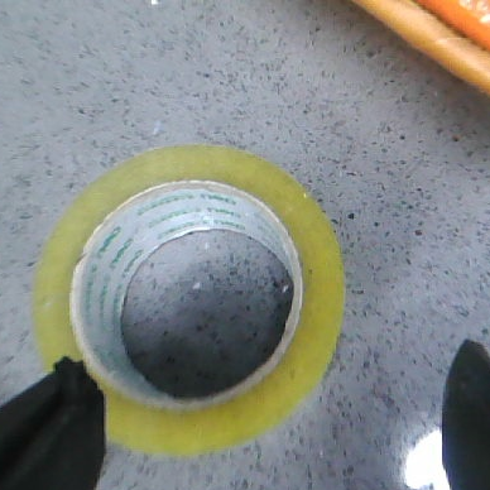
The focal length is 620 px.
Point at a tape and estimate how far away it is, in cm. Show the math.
Pixel: (172, 192)
Opposite edges: (92, 185), (292, 409)
Apparent size = √((292 − 92)² + (409 − 185)²) = 300 px
Actual size ≈ 11.0 cm
Depth = focal length × actual size ÷ apparent size = 620 × 11.0 ÷ 300 = 22.7 cm
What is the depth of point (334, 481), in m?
0.244
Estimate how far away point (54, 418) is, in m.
0.091
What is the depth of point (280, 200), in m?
0.225
